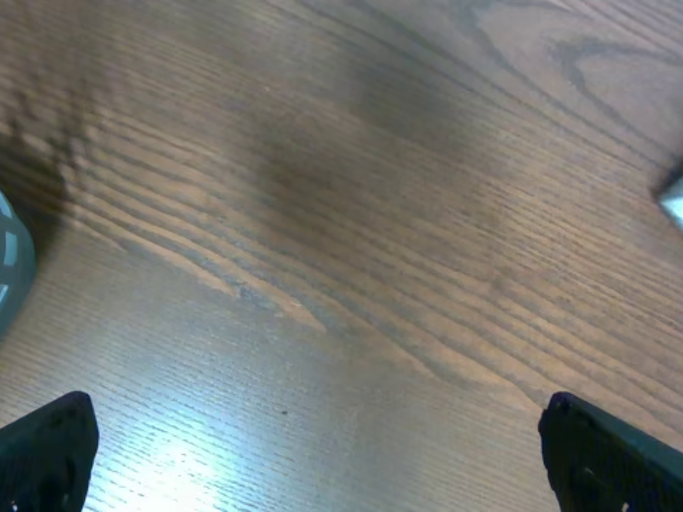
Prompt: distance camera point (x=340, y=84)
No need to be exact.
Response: 12 inches

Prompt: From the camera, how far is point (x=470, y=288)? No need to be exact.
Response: 12 inches

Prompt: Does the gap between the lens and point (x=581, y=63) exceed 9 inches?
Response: yes

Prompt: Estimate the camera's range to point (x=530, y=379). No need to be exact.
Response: 12 inches

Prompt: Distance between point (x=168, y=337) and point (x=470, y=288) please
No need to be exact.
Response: 8 inches

